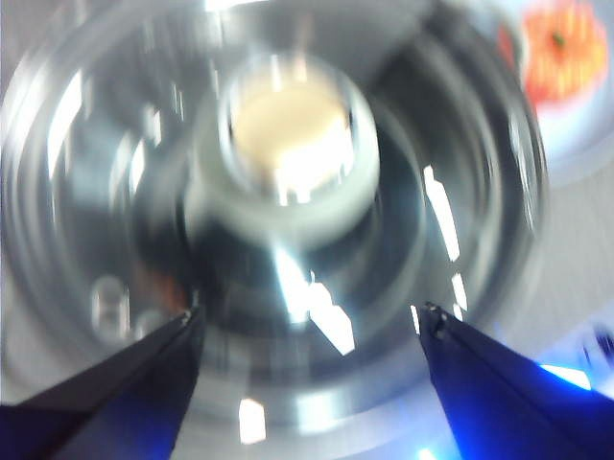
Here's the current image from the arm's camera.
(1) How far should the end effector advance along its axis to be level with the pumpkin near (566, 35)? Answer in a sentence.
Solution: The forward distance from the fingertips along the approach axis to the pumpkin near (566, 35) is 0.213 meters.
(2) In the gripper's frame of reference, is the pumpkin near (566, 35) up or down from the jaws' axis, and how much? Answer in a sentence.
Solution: The up/down offset of the pumpkin near (566, 35) from the tool axis, in the gripper's own frame, is 0.092 meters up.
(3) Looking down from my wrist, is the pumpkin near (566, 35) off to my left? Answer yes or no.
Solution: no
